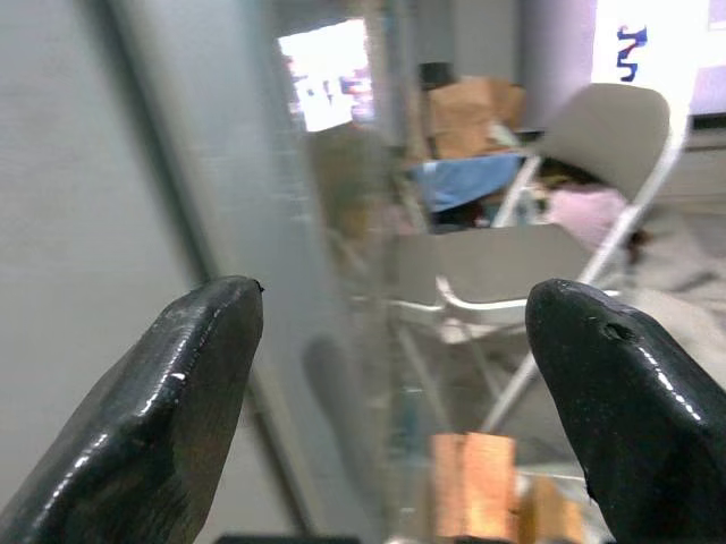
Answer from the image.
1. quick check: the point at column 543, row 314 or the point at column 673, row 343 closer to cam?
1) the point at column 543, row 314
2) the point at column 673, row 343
2) the point at column 673, row 343
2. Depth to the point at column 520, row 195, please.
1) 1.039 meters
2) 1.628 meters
1) 1.039 meters
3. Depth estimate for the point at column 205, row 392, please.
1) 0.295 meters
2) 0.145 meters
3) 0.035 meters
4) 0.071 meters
4) 0.071 meters
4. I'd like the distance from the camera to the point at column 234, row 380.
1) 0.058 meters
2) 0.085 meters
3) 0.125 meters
2) 0.085 meters
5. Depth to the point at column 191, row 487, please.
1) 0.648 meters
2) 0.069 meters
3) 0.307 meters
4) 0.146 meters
2) 0.069 meters
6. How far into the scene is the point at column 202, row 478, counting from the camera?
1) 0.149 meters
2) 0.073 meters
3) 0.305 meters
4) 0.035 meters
2) 0.073 meters
